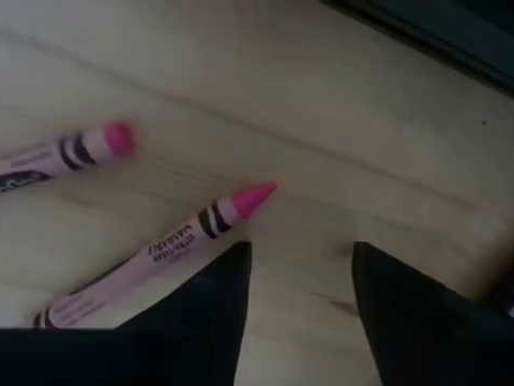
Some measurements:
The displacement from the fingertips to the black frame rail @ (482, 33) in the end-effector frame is 1.7 inches right, 2.5 inches up and 0.0 inches back.
